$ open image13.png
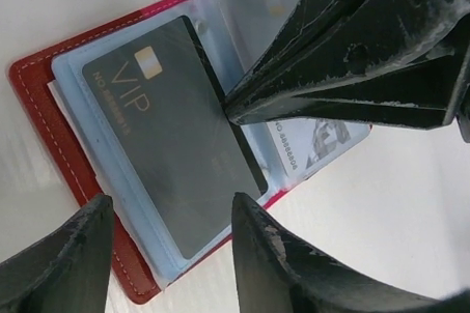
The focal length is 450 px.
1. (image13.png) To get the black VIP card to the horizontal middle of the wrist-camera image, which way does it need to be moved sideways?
Right.
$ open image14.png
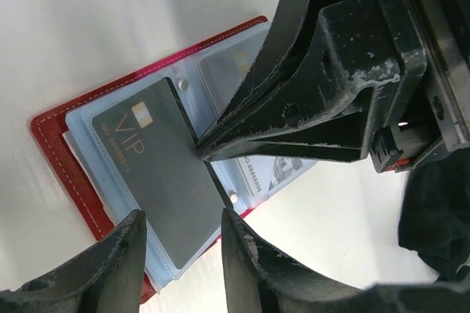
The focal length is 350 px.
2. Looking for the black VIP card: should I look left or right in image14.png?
Left.
